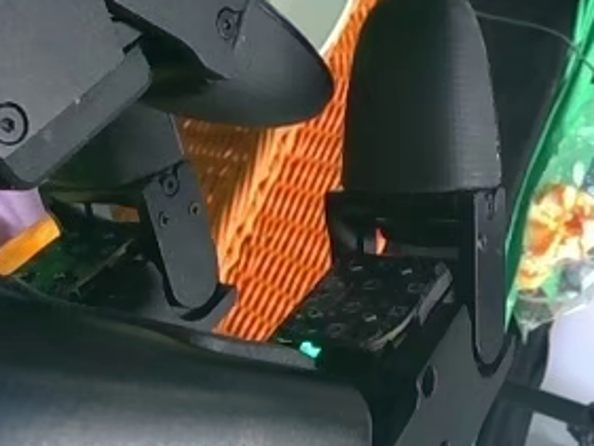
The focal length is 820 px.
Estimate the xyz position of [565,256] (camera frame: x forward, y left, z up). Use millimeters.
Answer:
(1005, -337, -43)

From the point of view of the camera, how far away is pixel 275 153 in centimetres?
36.7

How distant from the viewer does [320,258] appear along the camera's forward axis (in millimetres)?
521

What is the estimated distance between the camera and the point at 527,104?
3.274 feet

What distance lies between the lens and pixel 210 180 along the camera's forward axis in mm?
368

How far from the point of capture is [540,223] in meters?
1.00

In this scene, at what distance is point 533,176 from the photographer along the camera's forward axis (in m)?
0.99

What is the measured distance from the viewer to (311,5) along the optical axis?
1.229ft

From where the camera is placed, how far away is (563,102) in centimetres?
102.7

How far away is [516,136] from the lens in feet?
3.24
